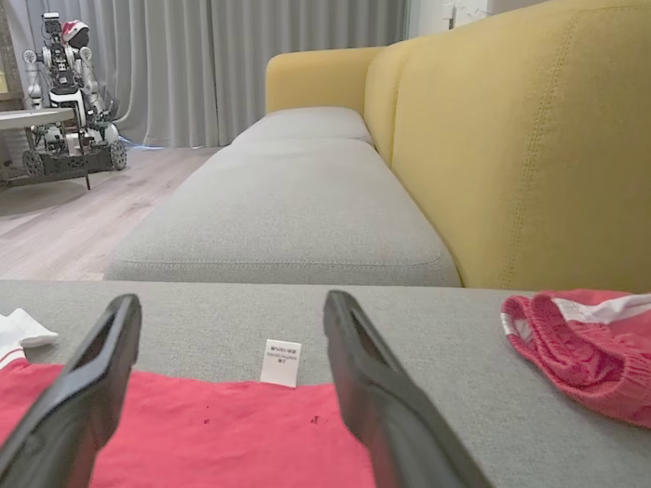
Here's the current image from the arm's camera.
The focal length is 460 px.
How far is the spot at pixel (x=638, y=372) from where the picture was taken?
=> 12.1 inches
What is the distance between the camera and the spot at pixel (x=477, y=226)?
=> 27.9 inches
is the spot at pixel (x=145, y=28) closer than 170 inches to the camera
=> Yes
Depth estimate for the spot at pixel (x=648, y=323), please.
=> 15.2 inches
